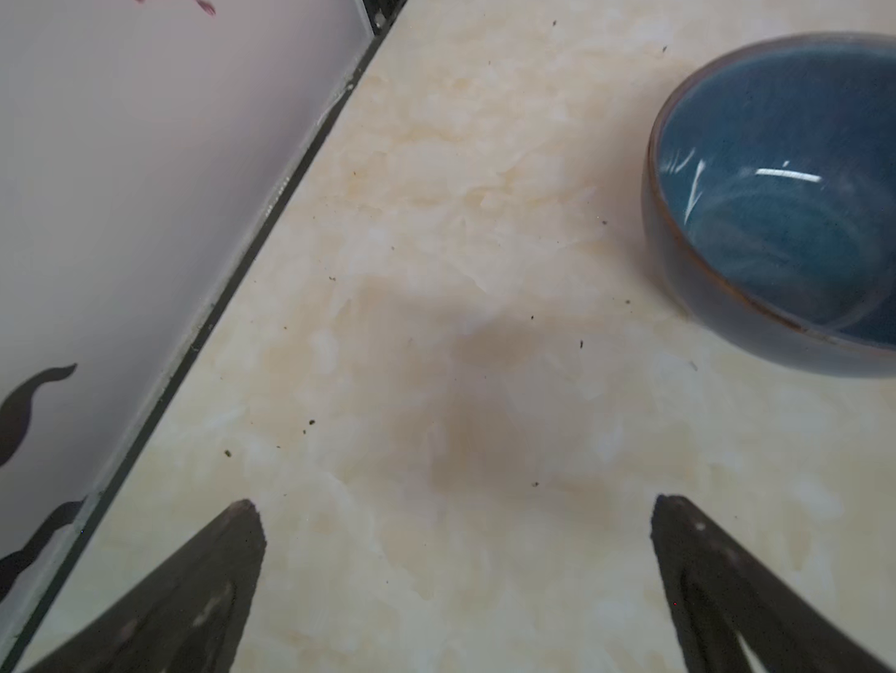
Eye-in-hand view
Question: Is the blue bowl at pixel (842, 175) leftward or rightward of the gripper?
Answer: Right

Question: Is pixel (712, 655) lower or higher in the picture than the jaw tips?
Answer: Lower

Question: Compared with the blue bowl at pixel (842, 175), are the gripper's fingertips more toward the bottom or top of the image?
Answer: Bottom

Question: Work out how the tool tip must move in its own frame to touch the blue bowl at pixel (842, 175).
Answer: 18.1 centimeters to the right / 4.8 centimeters up / 13.2 centimeters forward

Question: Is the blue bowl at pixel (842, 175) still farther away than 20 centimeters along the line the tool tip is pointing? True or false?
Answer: False

